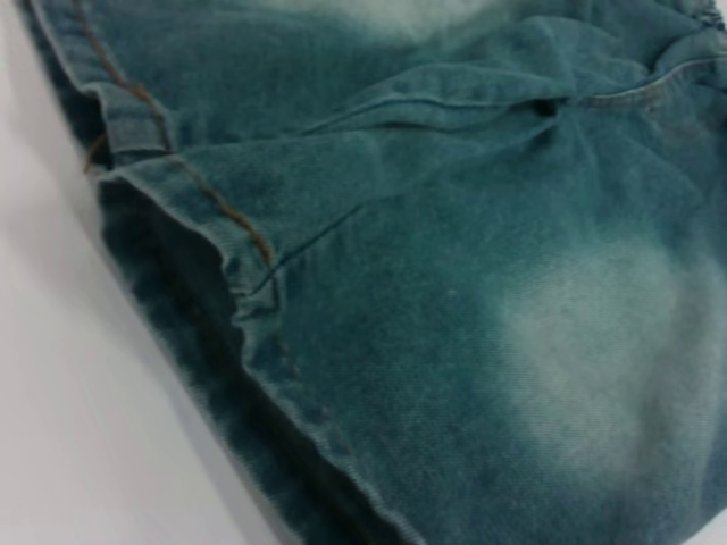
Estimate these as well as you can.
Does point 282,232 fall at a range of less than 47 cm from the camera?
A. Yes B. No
A. Yes
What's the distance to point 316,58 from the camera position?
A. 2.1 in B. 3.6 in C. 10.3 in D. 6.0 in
C. 10.3 in
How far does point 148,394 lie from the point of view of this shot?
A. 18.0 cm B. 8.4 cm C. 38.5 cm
A. 18.0 cm
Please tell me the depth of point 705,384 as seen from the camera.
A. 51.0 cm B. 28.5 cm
B. 28.5 cm
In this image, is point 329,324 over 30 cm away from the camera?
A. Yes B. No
B. No
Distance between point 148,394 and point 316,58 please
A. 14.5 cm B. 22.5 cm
A. 14.5 cm
